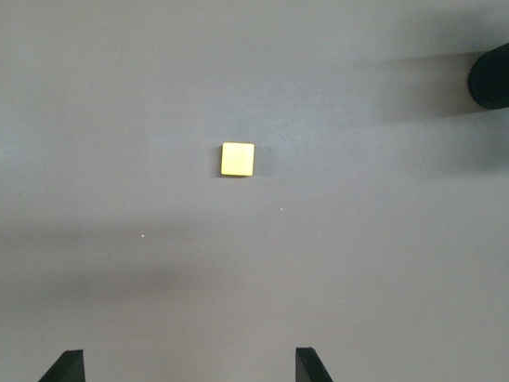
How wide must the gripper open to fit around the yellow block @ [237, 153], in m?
~0.050 meters.
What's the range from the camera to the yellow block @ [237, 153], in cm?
~58.3 centimeters.
